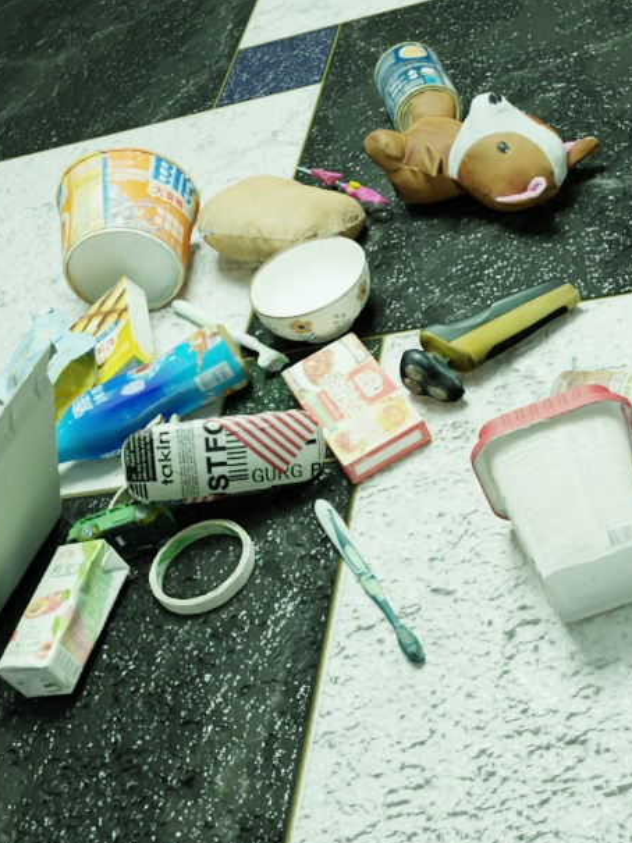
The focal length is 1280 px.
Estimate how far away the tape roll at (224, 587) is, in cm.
101.2
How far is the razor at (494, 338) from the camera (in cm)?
107.0
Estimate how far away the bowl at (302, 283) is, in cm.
117.9
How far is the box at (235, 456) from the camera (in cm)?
104.6
